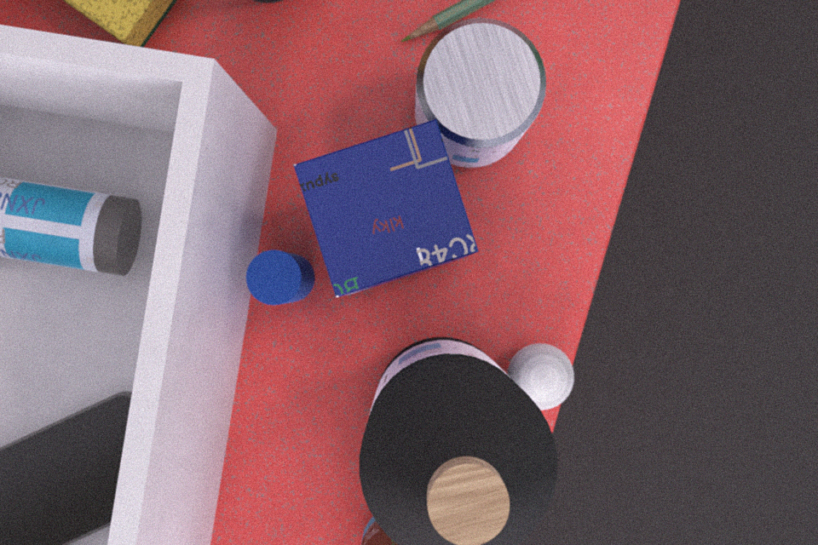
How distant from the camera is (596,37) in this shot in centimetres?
68.2

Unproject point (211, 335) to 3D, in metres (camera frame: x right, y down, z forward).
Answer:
(-0.110, 0.035, 0.564)

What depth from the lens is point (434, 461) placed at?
0.396 meters

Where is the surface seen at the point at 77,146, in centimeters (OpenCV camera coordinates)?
(-22.2, -8.5, 67.9)

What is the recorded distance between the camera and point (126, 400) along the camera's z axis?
0.669m

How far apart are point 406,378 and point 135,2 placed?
33.3cm

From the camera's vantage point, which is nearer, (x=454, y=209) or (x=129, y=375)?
(x=454, y=209)

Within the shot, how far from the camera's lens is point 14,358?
0.678 m

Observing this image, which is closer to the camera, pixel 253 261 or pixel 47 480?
pixel 253 261

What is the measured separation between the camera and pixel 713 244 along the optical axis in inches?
51.79

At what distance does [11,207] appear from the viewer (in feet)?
2.063

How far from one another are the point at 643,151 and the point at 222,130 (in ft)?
2.978

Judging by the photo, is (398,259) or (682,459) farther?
(682,459)

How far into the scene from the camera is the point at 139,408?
0.460 meters

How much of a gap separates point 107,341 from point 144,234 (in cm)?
7.6

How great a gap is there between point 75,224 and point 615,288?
837mm

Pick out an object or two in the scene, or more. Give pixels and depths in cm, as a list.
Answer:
- bottle (455, 450): 39.5 cm
- cylinder (279, 278): 59.4 cm

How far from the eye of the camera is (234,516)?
2.230ft
